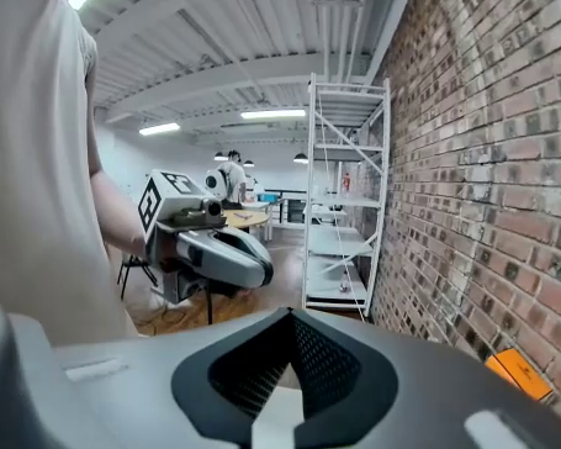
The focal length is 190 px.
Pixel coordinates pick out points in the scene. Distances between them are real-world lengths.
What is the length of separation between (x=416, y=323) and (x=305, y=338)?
919mm

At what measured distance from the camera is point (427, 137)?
2.153ft

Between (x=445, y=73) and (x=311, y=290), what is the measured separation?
188.4cm

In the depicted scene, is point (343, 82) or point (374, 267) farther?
point (343, 82)

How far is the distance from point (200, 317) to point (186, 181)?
1.79 metres

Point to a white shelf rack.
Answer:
[340, 206]

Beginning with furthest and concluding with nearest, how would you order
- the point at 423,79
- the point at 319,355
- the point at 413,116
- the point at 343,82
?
1. the point at 343,82
2. the point at 413,116
3. the point at 423,79
4. the point at 319,355

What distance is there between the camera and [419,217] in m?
0.75

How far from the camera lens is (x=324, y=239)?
209.3 centimetres

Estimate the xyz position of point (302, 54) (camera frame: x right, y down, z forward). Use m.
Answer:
(0.250, -2.248, 1.940)

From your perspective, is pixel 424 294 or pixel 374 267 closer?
pixel 424 294

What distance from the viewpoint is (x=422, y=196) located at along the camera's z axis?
728 millimetres

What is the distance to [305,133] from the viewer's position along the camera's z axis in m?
4.19

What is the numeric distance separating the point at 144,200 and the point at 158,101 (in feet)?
12.50

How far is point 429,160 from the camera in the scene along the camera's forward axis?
65.2 centimetres

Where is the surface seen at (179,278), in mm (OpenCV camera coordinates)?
(-123, 65, 210)

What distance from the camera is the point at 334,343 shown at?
7.0 cm

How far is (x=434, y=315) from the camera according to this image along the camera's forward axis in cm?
54.0
